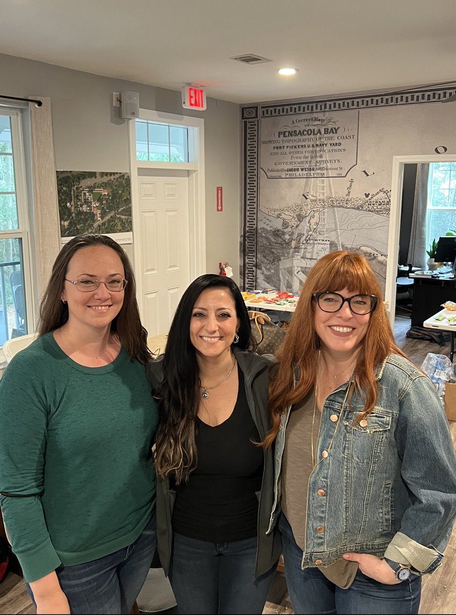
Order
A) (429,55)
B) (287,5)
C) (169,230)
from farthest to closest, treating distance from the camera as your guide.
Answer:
(169,230)
(429,55)
(287,5)

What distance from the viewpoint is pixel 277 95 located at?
19.0 feet

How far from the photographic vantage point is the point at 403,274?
29.3ft

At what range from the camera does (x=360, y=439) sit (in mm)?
1336

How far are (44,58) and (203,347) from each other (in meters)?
3.40

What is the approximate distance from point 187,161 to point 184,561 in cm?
496

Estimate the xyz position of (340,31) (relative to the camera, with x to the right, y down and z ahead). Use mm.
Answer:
(689, -1686, 3342)

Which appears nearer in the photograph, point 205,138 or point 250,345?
point 250,345

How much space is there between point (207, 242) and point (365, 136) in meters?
2.05

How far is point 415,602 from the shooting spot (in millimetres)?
1378

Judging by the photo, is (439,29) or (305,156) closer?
(439,29)

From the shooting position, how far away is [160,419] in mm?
1578

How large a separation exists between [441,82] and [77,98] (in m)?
3.38

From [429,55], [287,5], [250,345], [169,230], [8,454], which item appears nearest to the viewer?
[8,454]

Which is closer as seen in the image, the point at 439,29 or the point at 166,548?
the point at 166,548

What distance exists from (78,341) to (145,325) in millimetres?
4103

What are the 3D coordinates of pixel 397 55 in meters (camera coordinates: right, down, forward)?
(1.24, -1.85, 4.03)

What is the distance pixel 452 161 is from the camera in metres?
5.47

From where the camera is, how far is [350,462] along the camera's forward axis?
135cm

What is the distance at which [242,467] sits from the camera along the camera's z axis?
1.52 m

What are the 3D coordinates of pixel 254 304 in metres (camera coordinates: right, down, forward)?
(0.28, -0.04, 5.80)

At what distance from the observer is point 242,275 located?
6.87 meters

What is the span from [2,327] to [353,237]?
375 centimetres
